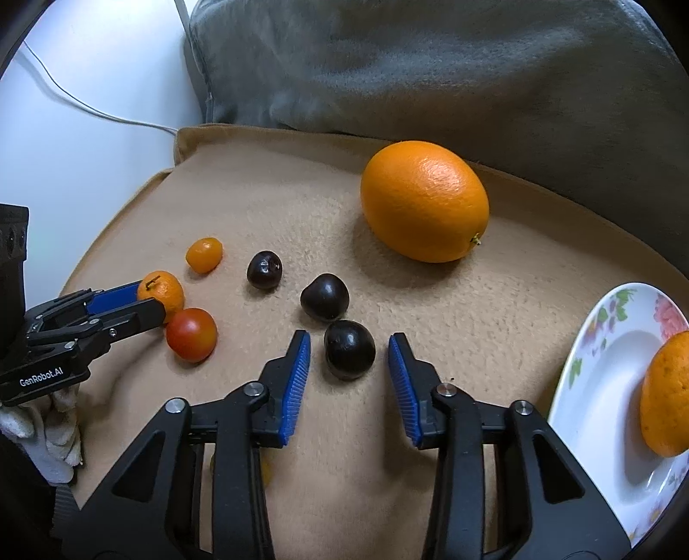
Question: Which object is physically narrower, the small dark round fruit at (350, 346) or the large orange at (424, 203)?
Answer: small dark round fruit

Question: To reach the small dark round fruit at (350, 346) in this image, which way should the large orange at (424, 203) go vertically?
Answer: down

